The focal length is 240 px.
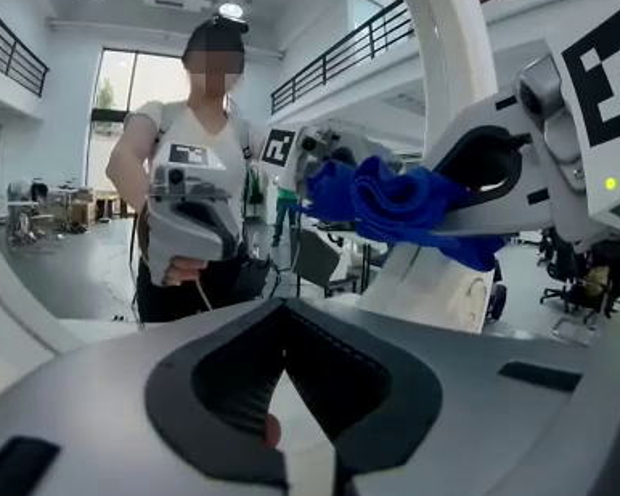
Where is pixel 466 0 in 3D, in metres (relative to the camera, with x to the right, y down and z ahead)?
(0.212, -0.283, 0.174)

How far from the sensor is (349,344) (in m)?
0.078

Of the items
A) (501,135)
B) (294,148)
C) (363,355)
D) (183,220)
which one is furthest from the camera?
(294,148)

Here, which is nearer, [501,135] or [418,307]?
[501,135]

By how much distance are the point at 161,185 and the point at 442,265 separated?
307 millimetres

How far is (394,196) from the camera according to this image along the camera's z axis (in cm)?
14.8

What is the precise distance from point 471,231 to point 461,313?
0.642 ft

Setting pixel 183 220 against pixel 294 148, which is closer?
pixel 183 220

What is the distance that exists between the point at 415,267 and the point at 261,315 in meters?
0.186

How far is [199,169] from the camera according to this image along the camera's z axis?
0.845ft

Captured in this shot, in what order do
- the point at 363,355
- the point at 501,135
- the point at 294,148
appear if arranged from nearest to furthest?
1. the point at 363,355
2. the point at 501,135
3. the point at 294,148

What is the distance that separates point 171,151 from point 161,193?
0.073m

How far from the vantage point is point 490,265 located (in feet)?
0.496

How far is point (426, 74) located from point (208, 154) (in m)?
0.305

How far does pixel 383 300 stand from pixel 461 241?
0.359 feet

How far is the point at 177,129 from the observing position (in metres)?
0.539

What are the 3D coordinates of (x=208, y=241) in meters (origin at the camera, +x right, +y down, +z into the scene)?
(-0.089, -0.003, 0.203)

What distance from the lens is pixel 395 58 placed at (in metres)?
2.266

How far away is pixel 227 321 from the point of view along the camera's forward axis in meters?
0.091

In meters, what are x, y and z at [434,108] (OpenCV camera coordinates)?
(0.156, -0.158, 0.245)

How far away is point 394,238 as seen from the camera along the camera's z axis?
15.3cm

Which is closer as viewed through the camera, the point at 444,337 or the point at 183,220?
the point at 444,337

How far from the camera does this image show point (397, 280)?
0.245 m
